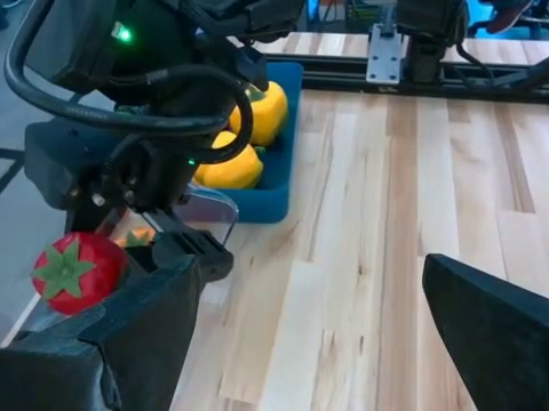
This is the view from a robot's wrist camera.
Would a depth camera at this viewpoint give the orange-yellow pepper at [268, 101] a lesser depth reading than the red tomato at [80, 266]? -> No
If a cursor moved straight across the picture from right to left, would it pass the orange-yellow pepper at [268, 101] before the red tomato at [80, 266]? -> Yes
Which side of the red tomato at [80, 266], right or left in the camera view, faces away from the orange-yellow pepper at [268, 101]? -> Left
